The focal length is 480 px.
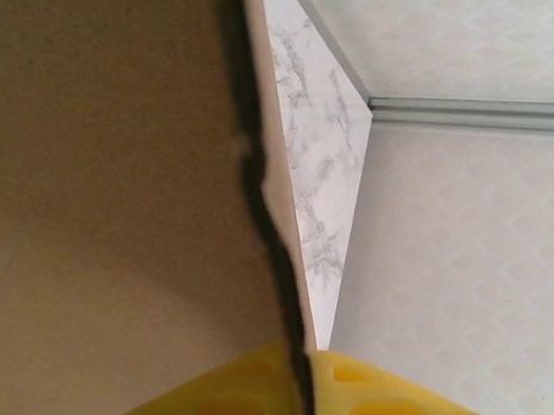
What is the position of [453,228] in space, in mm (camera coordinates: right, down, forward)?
(251, 30, 663)

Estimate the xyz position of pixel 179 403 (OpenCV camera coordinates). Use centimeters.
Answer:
(-1.4, 2.9, 6.9)

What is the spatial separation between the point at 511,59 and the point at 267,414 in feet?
1.864

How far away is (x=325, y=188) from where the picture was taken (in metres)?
0.567

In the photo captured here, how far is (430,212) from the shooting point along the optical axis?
2.235 ft

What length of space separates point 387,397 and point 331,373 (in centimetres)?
1.1

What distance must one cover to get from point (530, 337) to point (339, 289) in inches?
10.12

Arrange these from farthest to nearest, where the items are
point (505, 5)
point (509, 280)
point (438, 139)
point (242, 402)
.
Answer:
point (438, 139)
point (509, 280)
point (505, 5)
point (242, 402)

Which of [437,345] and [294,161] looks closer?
[294,161]

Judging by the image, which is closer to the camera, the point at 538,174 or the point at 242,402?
the point at 242,402

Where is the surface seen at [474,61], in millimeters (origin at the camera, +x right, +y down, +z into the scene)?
(233, -172, 555)

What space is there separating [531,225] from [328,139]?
0.308m

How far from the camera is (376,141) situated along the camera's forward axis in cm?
73.8

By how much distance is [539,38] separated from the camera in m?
0.474

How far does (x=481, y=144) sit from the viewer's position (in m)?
0.670

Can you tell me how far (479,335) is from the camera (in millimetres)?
620

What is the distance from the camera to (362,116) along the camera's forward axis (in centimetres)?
65.3

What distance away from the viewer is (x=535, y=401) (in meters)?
0.575

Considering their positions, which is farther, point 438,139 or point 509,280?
point 438,139

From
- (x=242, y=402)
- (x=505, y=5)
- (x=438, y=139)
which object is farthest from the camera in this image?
(x=438, y=139)

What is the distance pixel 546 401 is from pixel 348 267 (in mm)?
312

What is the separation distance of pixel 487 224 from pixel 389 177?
0.159 meters

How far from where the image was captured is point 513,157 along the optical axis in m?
0.648
